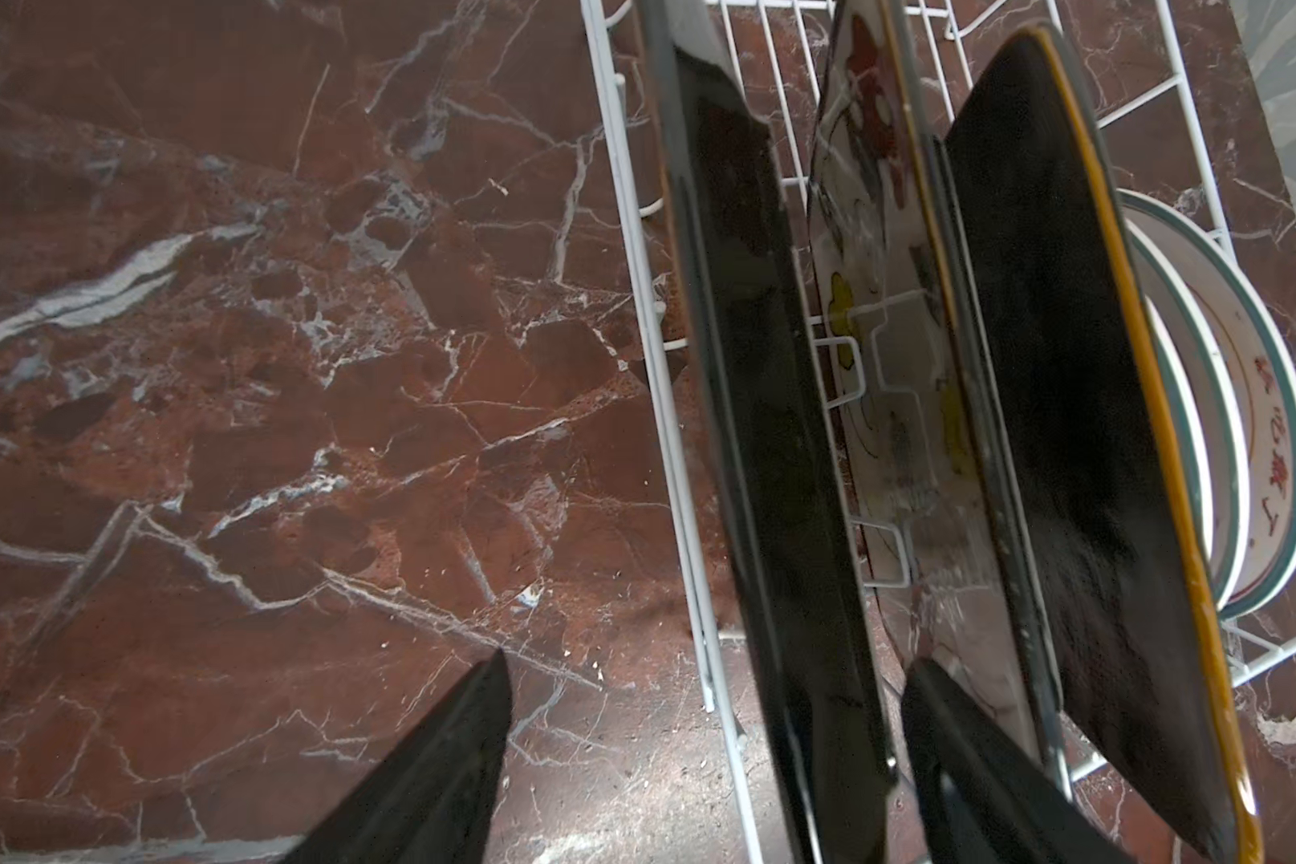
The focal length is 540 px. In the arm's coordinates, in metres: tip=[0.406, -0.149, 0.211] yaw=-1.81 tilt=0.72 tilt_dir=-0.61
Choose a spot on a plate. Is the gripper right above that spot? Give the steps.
Plate: pixel (1273, 409)
Spot straight below the gripper: (585, 564)
Gap right in the picture ≈ 0.228 m
Gap up in the picture ≈ 0.061 m
Picture right, in the arm's axes = (cos(yaw), sin(yaw)) = (cos(-1.81), sin(-1.81)) = (-0.237, -0.972)
Picture up, in the arm's axes = (-sin(yaw), cos(yaw)) = (0.972, -0.237)
Move = gap right × picture right + gap up × picture up = 0.228 × (-0.237, -0.972) + 0.061 × (0.972, -0.237) = (0.005, -0.236) m
Goal = tip + move = (0.406, -0.149) + (0.005, -0.236) = (0.411, -0.385) m
Distance to move = √(0.005² + (-0.236)²) = 0.236 m
Lined up (within 0.02 m)? 0.236 ≥ 0.02, so no
